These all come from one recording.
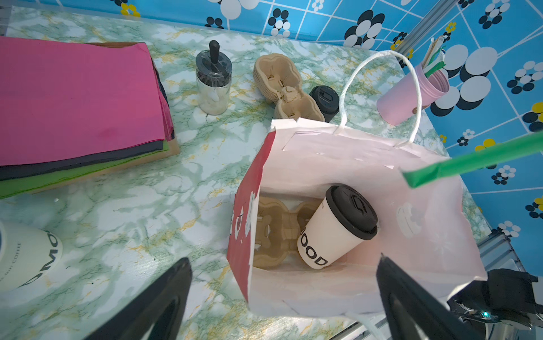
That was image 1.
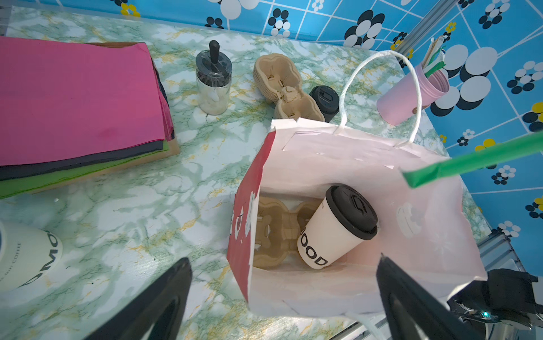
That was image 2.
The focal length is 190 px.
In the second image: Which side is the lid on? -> right
